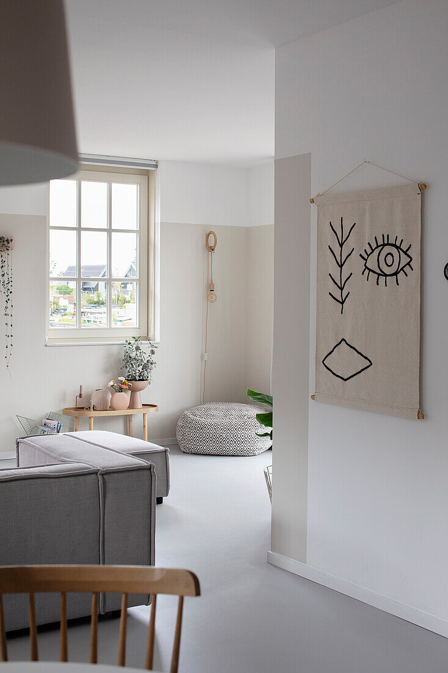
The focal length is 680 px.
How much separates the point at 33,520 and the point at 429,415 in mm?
1694

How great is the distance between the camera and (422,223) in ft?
9.44

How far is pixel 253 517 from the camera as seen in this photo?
4469 millimetres

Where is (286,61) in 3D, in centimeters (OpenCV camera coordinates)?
(33, -144, 353)

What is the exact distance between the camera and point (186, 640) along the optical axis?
2793 mm

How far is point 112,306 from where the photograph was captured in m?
6.88

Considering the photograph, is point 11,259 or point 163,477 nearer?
point 163,477

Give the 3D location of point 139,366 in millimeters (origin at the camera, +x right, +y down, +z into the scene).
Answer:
(-830, 292, 6648)

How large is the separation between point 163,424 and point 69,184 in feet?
8.40

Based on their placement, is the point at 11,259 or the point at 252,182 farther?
the point at 252,182

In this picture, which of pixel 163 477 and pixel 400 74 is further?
pixel 163 477

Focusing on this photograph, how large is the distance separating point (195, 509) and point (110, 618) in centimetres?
169

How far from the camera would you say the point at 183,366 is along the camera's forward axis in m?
7.01

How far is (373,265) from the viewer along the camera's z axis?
3.10 m

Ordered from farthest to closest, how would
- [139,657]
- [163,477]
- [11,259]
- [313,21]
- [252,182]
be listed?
[252,182] > [11,259] > [163,477] > [313,21] > [139,657]

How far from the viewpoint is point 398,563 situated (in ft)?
9.86

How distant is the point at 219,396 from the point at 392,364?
4.34 metres

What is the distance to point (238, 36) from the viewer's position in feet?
11.3

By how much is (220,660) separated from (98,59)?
319 cm

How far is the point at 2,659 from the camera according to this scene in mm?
1386

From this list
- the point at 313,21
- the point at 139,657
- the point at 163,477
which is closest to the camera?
the point at 139,657

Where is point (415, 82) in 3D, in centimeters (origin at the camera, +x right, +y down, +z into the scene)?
(82, -108, 289)

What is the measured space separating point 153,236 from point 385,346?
4329 millimetres
